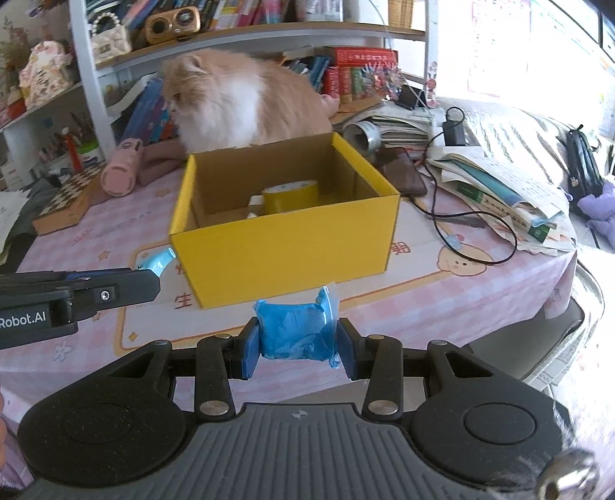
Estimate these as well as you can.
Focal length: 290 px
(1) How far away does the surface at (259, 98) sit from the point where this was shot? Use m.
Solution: 0.436
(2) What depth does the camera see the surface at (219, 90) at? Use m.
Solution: 0.391
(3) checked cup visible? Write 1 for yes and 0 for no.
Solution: 0
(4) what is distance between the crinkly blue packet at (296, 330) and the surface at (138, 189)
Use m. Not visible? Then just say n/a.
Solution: 0.631
